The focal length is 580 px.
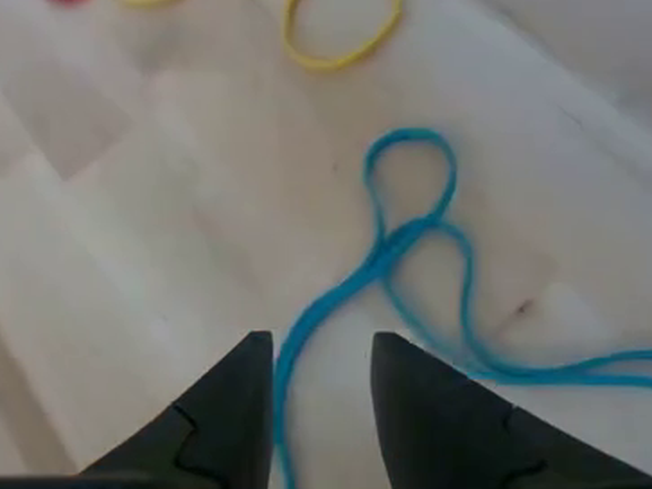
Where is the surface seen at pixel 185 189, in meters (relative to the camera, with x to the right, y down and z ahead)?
(-0.044, -0.017, 0.177)

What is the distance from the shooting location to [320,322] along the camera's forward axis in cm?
15.8

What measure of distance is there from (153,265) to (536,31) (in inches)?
5.25

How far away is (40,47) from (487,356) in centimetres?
18.5

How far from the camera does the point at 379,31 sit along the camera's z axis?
18.7 cm

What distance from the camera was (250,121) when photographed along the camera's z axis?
18.3 centimetres

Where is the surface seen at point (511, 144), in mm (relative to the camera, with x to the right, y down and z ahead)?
(51, -28, 169)

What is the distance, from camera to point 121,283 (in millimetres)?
169

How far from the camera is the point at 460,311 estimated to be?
0.507 feet

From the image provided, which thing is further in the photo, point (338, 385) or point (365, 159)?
point (365, 159)

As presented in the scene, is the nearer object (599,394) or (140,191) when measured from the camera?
(599,394)

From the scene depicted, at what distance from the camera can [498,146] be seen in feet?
0.554

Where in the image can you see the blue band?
(412,250)

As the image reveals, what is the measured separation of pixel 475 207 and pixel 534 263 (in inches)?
0.84

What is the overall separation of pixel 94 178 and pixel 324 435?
0.355ft

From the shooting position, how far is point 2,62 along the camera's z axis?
20.5 cm

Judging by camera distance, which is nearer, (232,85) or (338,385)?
(338,385)

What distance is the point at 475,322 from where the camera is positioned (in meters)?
0.153
